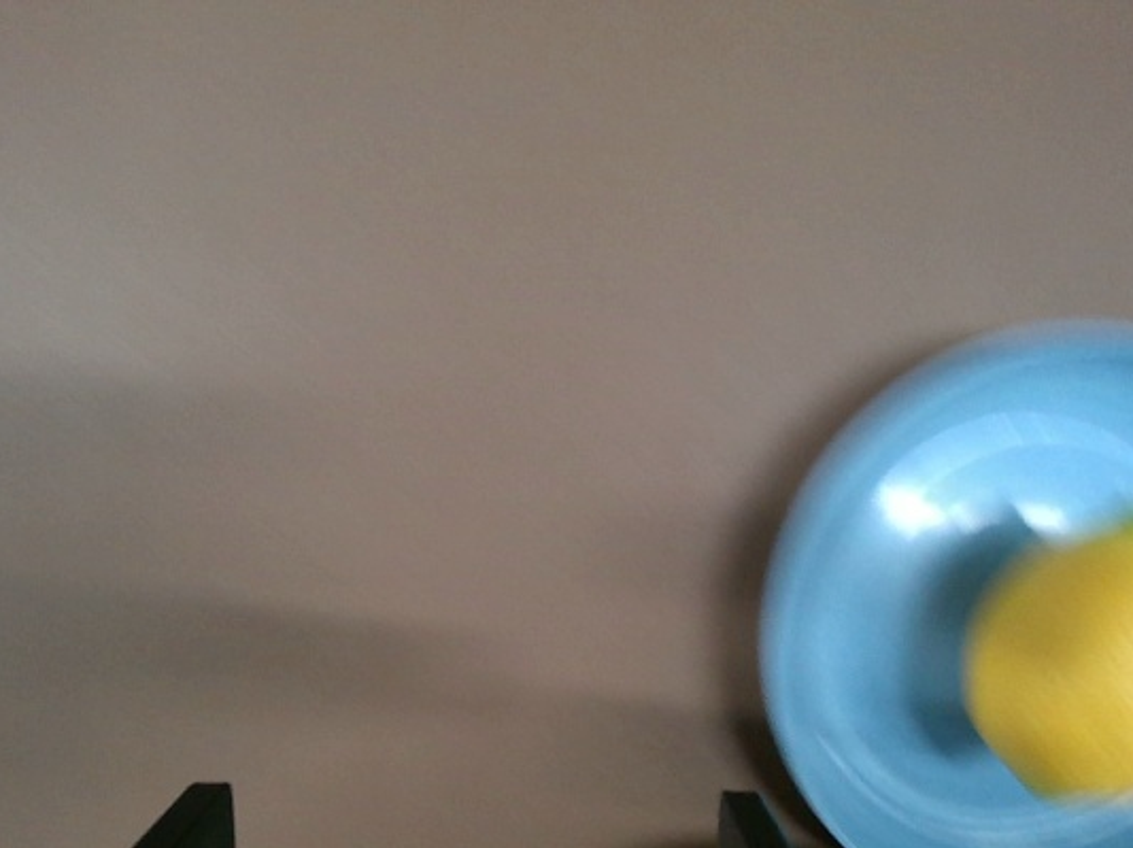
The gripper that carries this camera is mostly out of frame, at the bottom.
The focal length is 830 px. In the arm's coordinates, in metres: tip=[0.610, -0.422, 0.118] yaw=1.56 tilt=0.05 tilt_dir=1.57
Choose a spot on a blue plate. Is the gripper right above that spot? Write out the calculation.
Blue plate: pixel (1044, 430)
Going straight down, the gripper lands at: (484, 668)
Gap right in the picture: about 0.186 m
Gap up in the picture: about 0.079 m
Picture right, in the arm's axes = (cos(yaw), sin(yaw)) = (cos(1.56), sin(1.56)) = (0.011, 1.000)
Picture up, in the arm's axes = (-sin(yaw), cos(yaw)) = (-1.000, 0.011)
Move = gap right * picture right + gap up * picture up = 0.186 * (0.011, 1.000) + 0.079 * (-1.000, 0.011) = (-0.077, 0.187) m
Target = tip + move = (0.610, -0.422) + (-0.077, 0.187) = (0.533, -0.235) m
Distance to move = sqrt((-0.077)^2 + 0.187^2) = 0.202 m
Lined up (within 0.02 m)? 0.202 >= 0.02, so no
